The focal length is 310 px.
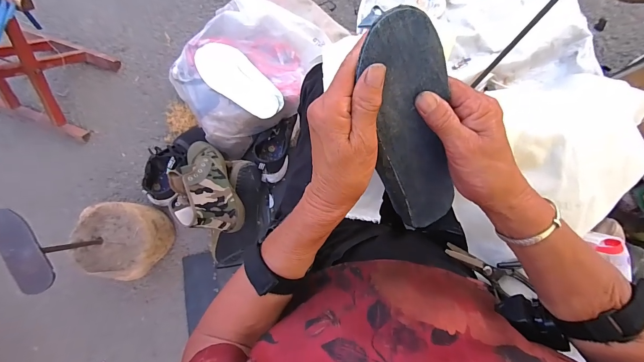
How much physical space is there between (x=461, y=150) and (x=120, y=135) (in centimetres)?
102.6

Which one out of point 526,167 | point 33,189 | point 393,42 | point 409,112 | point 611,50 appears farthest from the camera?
point 33,189

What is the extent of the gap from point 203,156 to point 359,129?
2.143ft

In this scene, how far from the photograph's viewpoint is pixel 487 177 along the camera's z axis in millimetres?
254

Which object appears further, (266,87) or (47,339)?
(47,339)

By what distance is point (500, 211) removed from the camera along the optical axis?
0.879 ft

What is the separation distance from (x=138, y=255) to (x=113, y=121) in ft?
1.534

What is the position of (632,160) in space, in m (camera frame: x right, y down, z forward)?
(0.424, -0.028, 0.419)

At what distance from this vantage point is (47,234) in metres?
1.207

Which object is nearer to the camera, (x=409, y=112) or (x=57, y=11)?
(x=409, y=112)

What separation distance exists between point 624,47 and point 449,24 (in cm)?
54.3

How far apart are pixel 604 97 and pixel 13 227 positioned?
3.129ft

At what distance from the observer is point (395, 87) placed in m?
0.250

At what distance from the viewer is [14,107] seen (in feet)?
3.353

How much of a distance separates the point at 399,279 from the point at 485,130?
0.169 m

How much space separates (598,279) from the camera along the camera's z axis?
0.873ft

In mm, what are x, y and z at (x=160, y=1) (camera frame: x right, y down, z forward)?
(-529, -586, 1002)

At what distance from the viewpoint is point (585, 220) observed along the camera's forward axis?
40.3 centimetres

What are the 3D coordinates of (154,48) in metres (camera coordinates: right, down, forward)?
(-0.540, -0.429, 0.989)

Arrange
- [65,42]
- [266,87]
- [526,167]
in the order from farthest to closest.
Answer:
[65,42] > [266,87] > [526,167]

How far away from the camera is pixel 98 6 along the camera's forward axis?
1.030 m

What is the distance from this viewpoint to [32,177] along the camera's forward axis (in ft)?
3.803

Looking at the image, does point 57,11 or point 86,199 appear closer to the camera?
point 86,199
